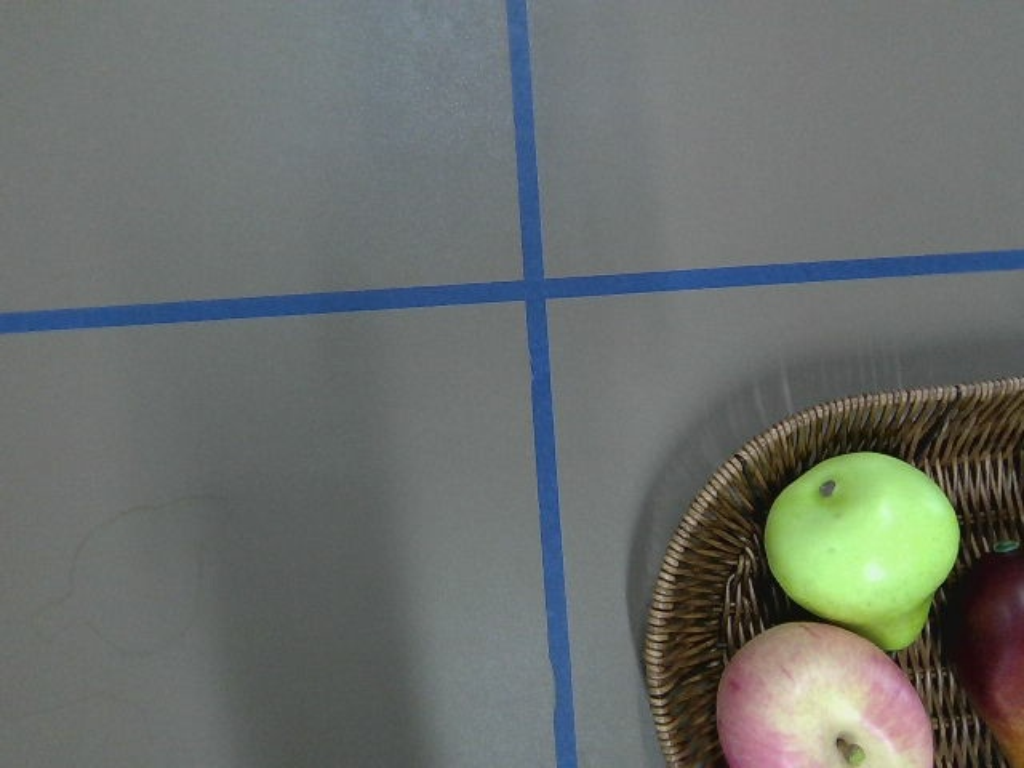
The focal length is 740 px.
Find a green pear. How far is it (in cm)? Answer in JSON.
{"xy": [863, 546], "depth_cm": 29.6}
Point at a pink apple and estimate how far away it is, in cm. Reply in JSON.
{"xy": [824, 704], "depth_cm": 28.1}
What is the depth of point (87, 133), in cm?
36.0
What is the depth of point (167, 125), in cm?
36.2
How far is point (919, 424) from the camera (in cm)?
33.8
